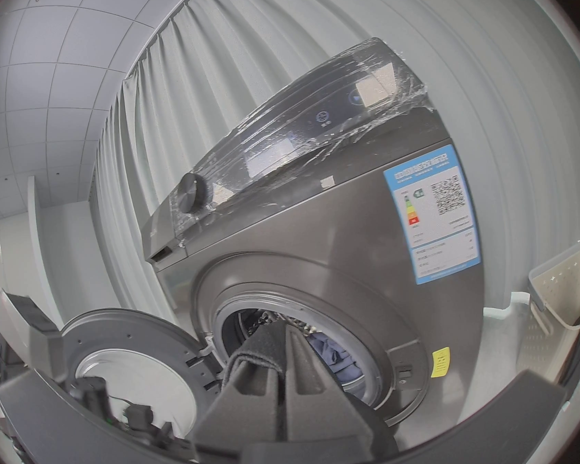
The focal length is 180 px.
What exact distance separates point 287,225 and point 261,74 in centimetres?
90.8

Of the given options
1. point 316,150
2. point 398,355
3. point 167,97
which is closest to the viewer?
point 316,150

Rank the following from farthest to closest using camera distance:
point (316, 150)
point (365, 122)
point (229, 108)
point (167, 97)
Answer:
1. point (167, 97)
2. point (229, 108)
3. point (316, 150)
4. point (365, 122)

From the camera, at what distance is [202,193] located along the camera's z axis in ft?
0.725

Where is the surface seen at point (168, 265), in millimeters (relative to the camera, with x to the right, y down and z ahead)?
(-258, 72, 326)

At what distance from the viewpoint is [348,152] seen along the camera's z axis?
147mm

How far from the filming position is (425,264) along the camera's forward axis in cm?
14.2

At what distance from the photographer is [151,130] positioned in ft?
3.194

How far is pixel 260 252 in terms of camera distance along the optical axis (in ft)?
0.715

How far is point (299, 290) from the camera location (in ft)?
0.709

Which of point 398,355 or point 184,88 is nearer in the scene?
point 398,355

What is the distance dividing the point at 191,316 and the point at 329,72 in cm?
48.3

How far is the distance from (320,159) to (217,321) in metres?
0.324

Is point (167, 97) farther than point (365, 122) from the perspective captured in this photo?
Yes

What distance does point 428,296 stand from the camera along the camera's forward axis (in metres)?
0.145

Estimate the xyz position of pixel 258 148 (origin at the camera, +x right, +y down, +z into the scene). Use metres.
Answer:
(-0.033, -0.090, 0.179)

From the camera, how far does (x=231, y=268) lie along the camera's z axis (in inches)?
9.99

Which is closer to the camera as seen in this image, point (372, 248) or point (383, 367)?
point (372, 248)

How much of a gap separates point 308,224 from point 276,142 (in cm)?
9.0

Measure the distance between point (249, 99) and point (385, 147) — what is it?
2.848 ft

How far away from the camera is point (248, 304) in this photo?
0.819ft

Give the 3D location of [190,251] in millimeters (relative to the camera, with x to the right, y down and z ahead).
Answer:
(-168, 34, 275)

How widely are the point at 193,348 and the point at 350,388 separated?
34.8 cm
